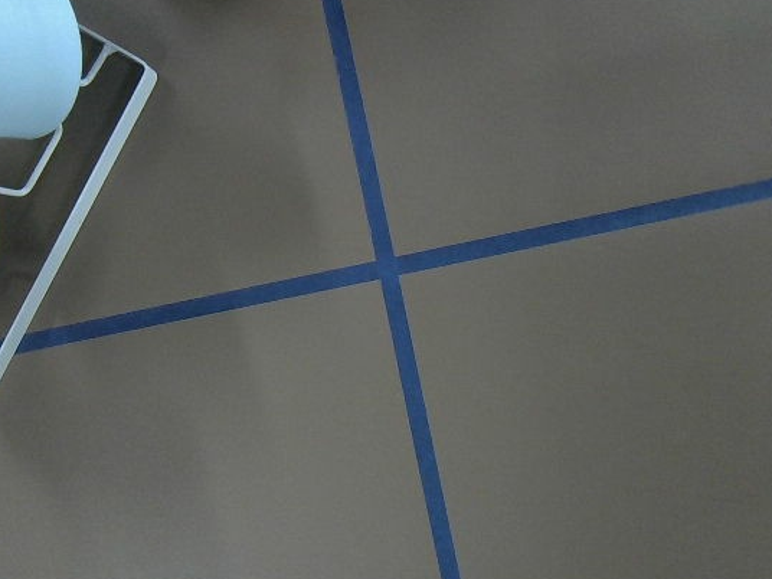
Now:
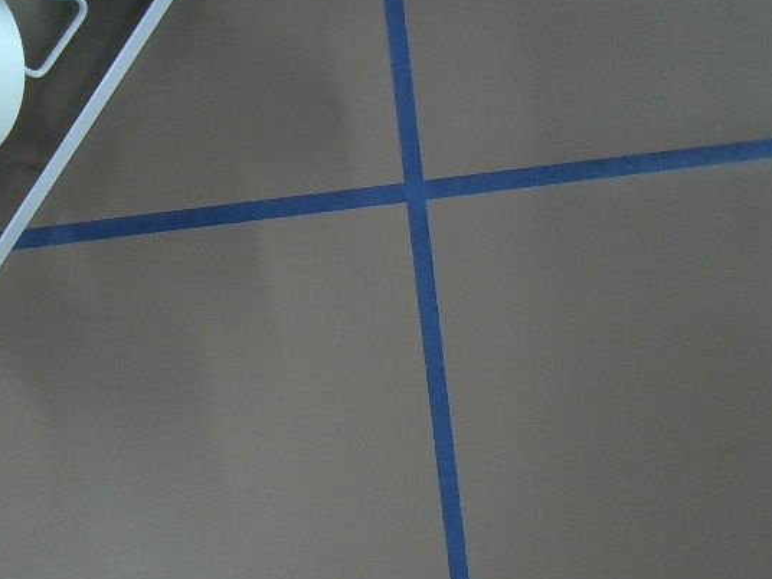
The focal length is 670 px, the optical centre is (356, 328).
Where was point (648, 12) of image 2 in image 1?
[604, 72]
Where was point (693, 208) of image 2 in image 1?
[666, 261]
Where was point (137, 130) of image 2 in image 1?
[120, 232]
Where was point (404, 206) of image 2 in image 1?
[377, 283]
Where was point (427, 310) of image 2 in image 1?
[408, 382]
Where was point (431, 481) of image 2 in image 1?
[426, 548]
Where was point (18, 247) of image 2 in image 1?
[19, 351]
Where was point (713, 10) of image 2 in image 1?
[670, 64]
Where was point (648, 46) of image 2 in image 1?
[607, 106]
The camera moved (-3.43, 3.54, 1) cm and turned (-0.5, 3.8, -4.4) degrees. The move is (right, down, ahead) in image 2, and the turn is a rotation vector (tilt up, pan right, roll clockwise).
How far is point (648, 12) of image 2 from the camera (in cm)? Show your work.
In image 1: (604, 72)
Lens distortion: small
Without the rotation = (604, 72) rotated by (0.5, -3.8, 4.4) degrees = (574, 89)
Shift in y = 89 - 12 = 77 px
Pixels from centre = 89 - 328 = -239 px
Depth = (focal length * move down - pixels from centre * move ahead) / shift = (670 * 3.54 - (-239) * 1) / 77 = (2371.8 - (-239)) / 77 = 2610.8 / 77 = 33.9 cm
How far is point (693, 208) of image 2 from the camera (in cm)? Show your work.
In image 1: (666, 261)
Lens distortion: small
Without the rotation = (666, 261) rotated by (0.5, -3.8, 4.4) degrees = (618, 279)
Shift in x = 618 - 693 = -75 px
Pixels from centre = 618 - 356 = 262 px
Depth = (focal length * move right - pixels from centre * move ahead) / shift = (670 * (-3.43) - 262 * 1) / (-75) = (-2298.1 - 262) / (-75) = -2560.1 / (-75) = 34.1 cm
